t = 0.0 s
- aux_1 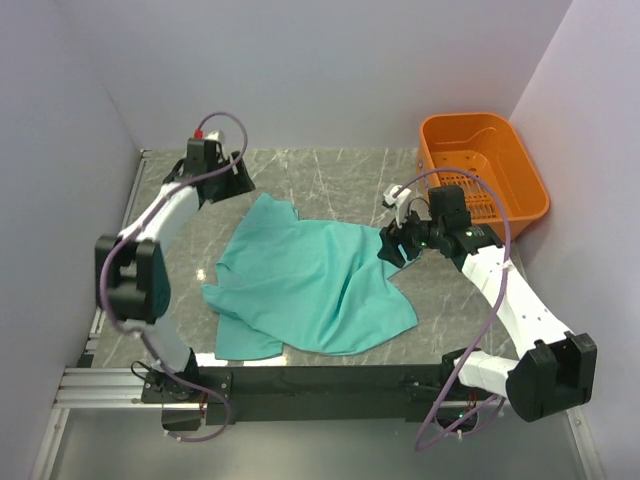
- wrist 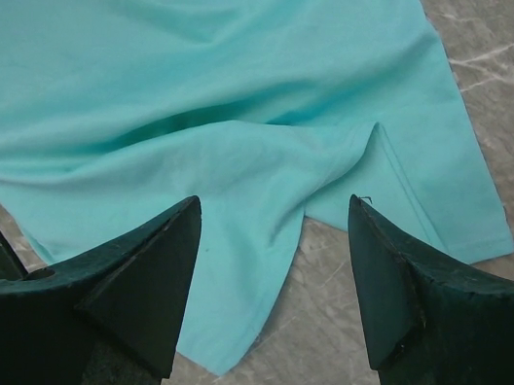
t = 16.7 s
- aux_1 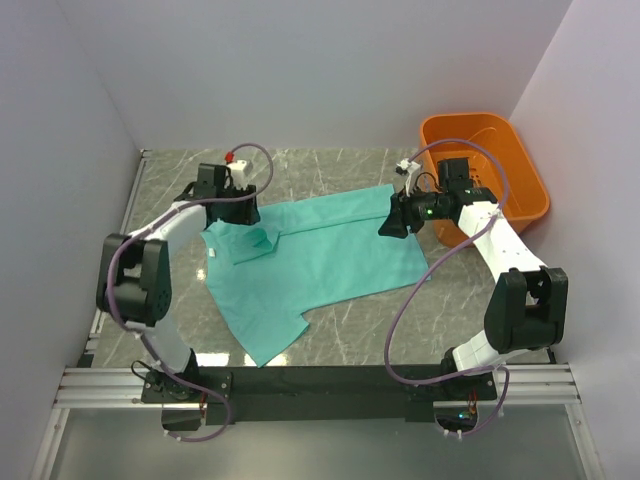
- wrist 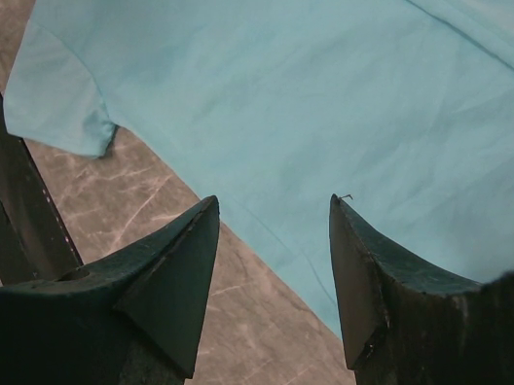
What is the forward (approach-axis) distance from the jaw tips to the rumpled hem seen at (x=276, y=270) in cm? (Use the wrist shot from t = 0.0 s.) 4.8 cm
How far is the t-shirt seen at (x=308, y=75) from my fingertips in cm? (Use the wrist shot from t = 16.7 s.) 18.5 cm
